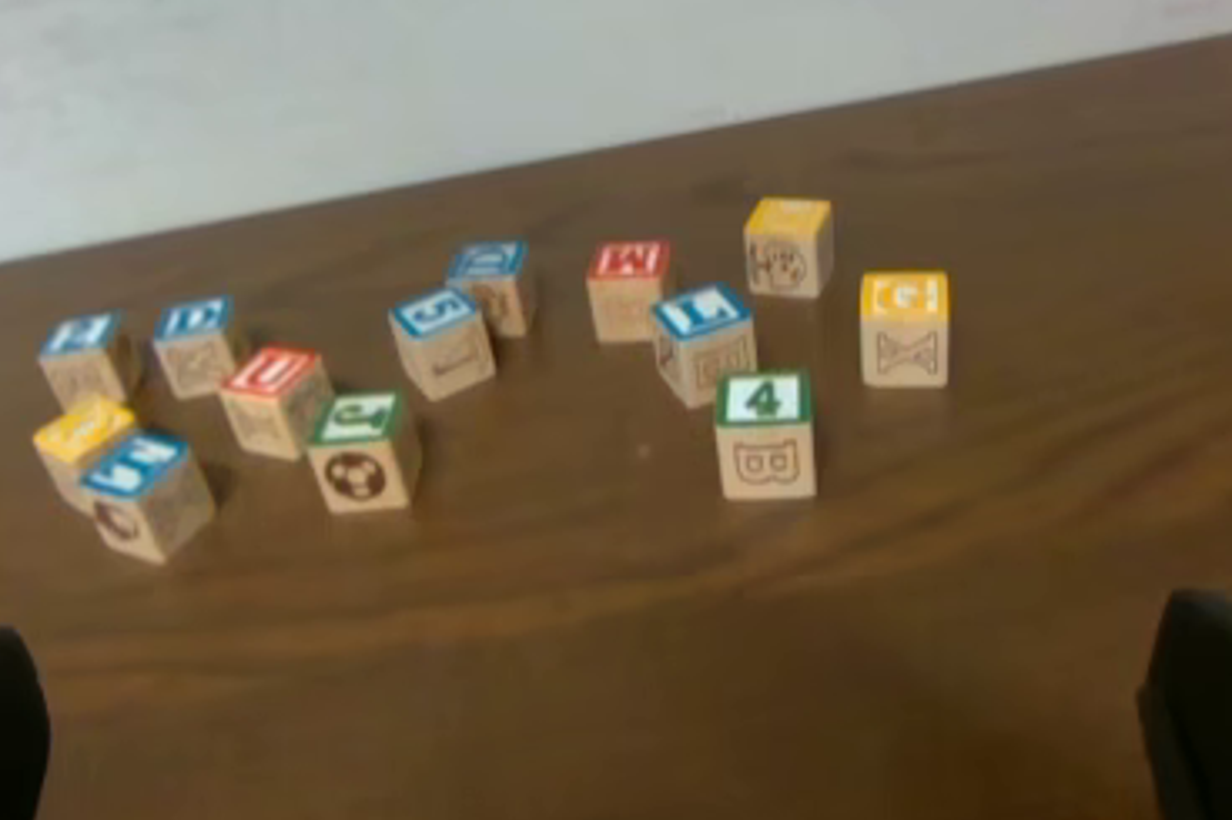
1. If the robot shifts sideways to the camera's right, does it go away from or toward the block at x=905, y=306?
toward
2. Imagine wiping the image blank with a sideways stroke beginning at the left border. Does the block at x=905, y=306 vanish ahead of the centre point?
no
